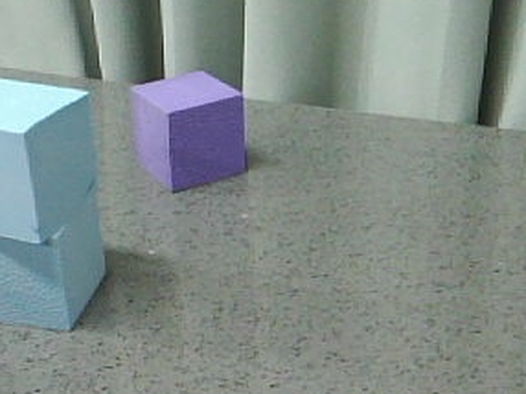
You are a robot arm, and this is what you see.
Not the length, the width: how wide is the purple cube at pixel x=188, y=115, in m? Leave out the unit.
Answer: 0.079
